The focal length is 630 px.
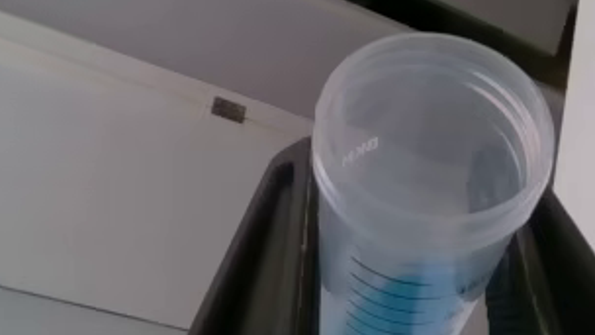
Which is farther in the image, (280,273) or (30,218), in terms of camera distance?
(30,218)

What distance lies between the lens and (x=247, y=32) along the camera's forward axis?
1.034 m

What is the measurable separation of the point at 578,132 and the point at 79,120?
0.617m

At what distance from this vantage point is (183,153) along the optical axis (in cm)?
85.3

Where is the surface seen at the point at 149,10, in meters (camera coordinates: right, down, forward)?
(-0.228, -0.243, 1.008)

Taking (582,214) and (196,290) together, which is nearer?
(582,214)

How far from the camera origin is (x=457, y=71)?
0.099 m

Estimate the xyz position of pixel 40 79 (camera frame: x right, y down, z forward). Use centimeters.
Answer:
(-30.9, -10.6, 78.6)

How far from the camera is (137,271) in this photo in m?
0.966

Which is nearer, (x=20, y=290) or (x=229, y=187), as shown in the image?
(x=229, y=187)

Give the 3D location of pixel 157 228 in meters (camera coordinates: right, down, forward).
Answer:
(-0.199, 0.088, 0.921)

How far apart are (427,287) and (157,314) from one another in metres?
0.975

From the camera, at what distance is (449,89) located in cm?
10.0

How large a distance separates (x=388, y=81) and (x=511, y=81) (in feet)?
0.062

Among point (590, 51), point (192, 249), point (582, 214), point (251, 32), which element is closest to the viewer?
point (582, 214)

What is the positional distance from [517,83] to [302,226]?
40 millimetres

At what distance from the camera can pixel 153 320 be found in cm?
102.2

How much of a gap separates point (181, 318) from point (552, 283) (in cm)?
98.4

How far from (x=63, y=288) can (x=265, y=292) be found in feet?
3.190

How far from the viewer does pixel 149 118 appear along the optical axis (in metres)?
0.819

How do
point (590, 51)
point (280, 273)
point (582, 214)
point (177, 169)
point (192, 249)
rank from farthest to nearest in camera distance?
point (192, 249) > point (177, 169) > point (590, 51) > point (582, 214) > point (280, 273)

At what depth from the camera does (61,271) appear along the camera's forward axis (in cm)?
96.1

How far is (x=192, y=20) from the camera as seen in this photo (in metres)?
1.020
